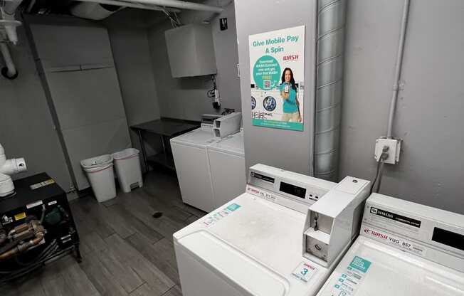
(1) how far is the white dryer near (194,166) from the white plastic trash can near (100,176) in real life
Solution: 5 ft
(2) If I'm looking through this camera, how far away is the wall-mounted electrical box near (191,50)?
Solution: 11 ft
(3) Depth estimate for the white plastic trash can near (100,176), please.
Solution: 12 ft
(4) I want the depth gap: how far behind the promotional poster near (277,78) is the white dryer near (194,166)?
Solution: 4 ft
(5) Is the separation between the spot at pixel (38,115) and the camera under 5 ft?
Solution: no
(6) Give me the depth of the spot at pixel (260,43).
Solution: 7 ft
